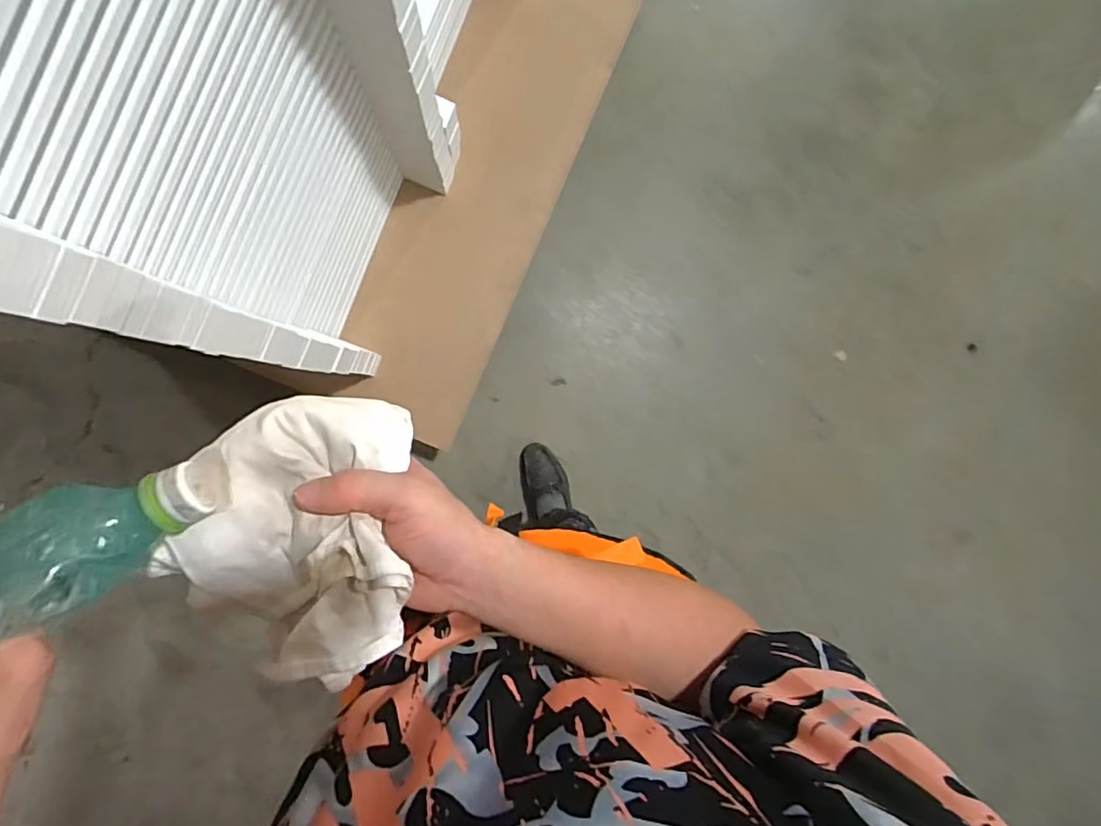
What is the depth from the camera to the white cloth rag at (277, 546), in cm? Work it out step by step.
Edges: (281, 399), (279, 682)
Physical size across the view ≈ 15.4 cm
Size in pixels = sqrt((281 - 279)^2 + (682 - 399)^2) = 283 px
Focal length ≈ 570 px
Depth = focal length * physical size / size in pixels = 570 * 15.4 / 283 = 31.0 cm
